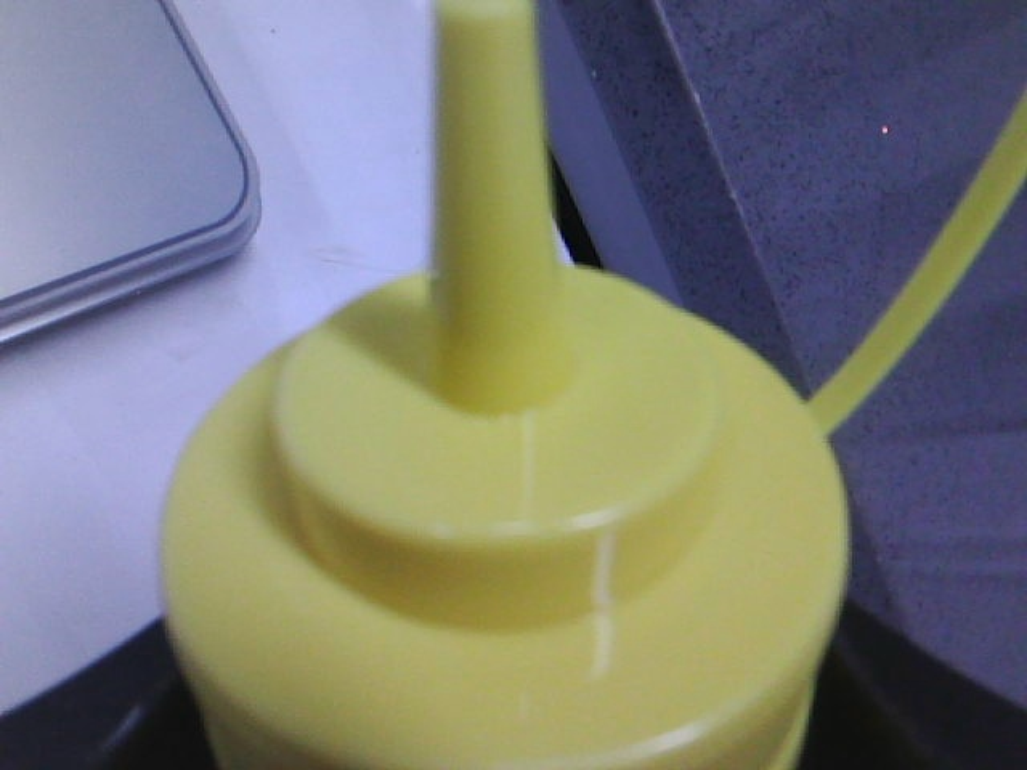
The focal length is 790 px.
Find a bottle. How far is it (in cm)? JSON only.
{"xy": [515, 520], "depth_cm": 5.4}
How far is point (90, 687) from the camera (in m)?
0.066
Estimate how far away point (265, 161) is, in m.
0.290
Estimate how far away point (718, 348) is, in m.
0.080
